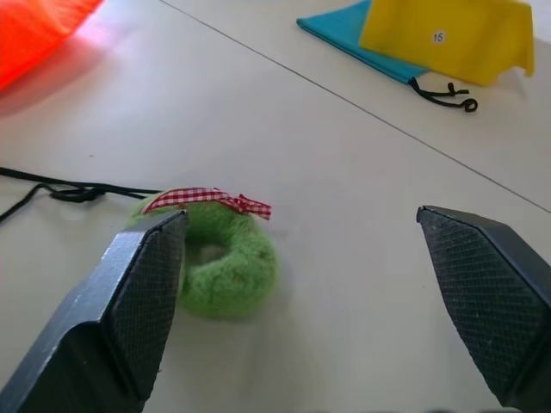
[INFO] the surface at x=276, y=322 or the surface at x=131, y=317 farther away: the surface at x=276, y=322
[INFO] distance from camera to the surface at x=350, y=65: 0.34 metres
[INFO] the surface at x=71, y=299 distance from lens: 0.06 metres
